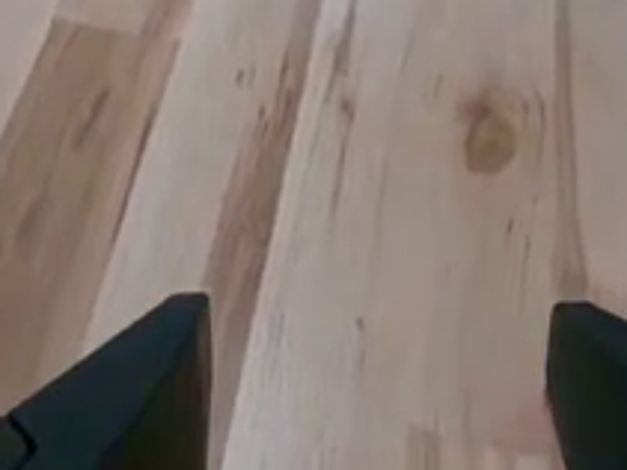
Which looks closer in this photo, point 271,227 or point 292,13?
point 271,227

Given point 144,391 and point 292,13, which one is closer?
point 144,391

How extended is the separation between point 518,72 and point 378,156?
6.9 centimetres

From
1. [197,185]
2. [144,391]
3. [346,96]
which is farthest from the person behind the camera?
[346,96]

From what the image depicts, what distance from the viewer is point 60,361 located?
10.10 inches

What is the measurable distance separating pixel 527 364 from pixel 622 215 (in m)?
0.069

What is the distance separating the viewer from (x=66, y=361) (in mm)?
257

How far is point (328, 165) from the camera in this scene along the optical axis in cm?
30.8

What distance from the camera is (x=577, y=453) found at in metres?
0.098

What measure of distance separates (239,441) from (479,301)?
8.5 cm

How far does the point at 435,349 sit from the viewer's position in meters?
0.279

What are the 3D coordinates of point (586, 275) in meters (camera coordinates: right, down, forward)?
(0.085, 0.012, 0.303)

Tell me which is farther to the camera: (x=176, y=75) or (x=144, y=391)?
(x=176, y=75)

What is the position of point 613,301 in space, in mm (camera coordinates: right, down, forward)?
(92, 20, 299)

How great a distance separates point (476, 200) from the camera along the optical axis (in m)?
0.311

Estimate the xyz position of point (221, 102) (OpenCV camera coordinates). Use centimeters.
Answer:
(-3.0, -4.4, 31.4)

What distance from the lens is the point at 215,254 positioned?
283mm

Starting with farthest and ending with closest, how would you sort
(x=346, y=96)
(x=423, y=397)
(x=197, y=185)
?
(x=346, y=96) → (x=197, y=185) → (x=423, y=397)

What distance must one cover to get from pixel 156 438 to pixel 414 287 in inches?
8.32

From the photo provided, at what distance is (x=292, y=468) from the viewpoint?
25.3 centimetres

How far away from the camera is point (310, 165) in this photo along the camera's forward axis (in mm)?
307

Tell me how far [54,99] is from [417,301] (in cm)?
12.9

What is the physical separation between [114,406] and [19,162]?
0.733 feet
